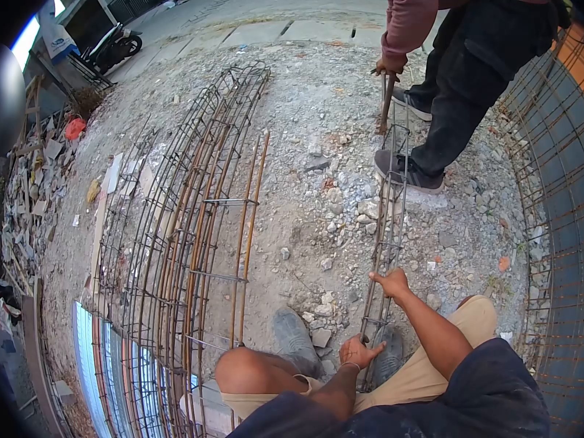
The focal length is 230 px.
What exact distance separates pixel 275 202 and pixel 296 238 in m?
0.16

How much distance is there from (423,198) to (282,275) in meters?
0.56

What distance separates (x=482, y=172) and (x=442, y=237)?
1.209 feet

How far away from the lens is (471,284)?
1.840ft

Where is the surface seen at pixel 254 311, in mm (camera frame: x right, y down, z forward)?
(-132, 310, 710)

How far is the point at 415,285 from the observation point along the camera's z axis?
0.63 m

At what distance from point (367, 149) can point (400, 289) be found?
22.20 inches

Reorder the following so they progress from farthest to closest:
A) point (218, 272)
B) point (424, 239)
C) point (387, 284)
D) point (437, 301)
point (218, 272)
point (424, 239)
point (437, 301)
point (387, 284)

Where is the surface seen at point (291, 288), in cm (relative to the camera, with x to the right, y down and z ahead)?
(-0.4, 22.7, 70.9)

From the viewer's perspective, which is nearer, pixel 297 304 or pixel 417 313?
pixel 417 313

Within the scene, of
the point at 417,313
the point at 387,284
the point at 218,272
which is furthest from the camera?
the point at 218,272

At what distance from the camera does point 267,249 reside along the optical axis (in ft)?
2.54

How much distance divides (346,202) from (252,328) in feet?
1.77

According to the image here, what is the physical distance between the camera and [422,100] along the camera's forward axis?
27.66 inches

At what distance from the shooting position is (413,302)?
0.39 meters

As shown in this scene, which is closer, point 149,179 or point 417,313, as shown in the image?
point 417,313

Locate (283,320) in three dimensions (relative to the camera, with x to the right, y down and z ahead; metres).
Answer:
(-0.028, 0.300, 0.618)

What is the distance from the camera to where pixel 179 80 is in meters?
1.25

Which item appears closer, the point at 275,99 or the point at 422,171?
the point at 422,171

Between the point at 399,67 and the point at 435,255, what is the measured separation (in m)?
0.62

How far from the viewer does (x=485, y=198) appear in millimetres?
620

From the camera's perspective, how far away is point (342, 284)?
26.78 inches

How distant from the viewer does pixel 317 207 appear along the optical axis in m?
0.79
